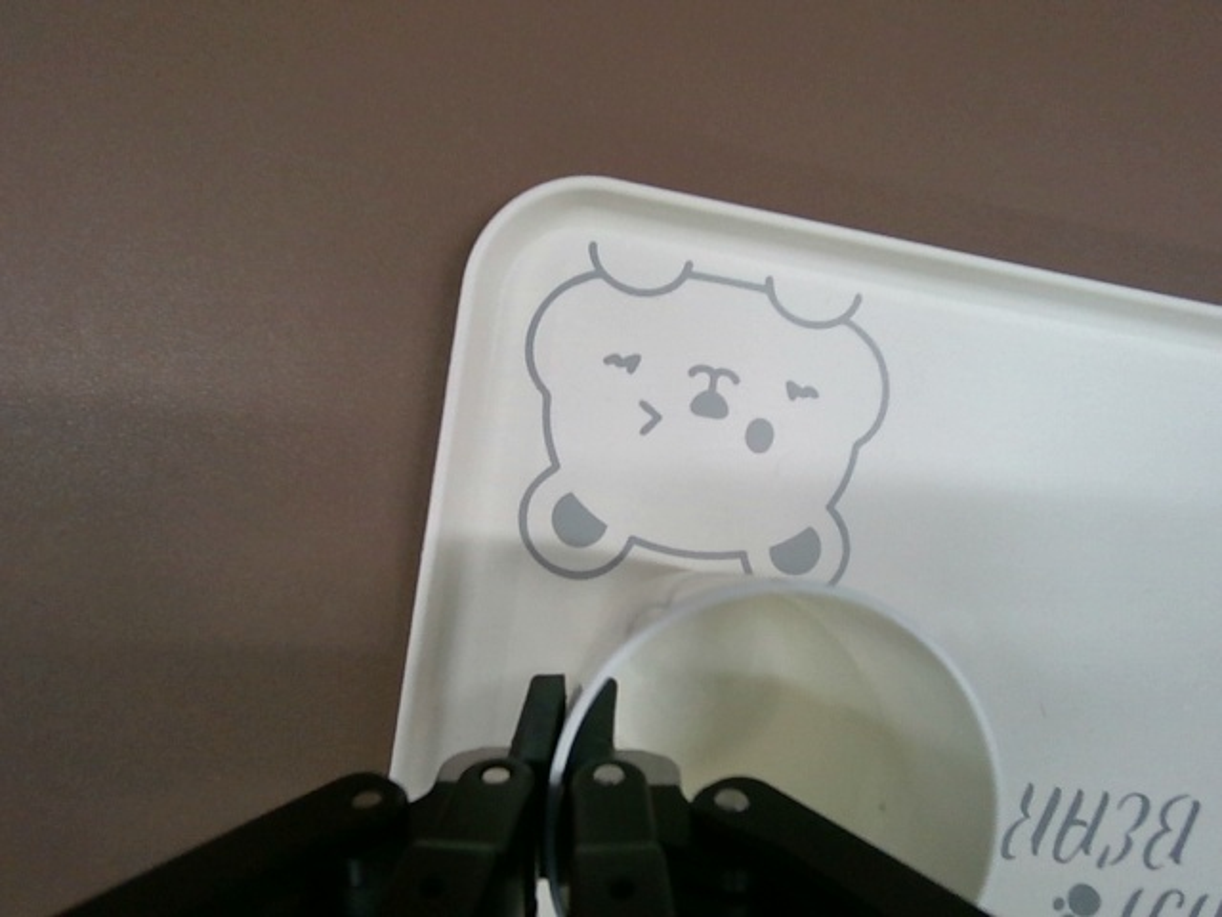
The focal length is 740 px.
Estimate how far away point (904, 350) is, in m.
0.213
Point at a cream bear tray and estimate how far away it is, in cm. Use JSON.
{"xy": [697, 383], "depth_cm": 20.4}
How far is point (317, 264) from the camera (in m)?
0.193
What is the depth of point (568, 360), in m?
0.199
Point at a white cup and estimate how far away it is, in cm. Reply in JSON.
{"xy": [787, 682], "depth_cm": 20.3}
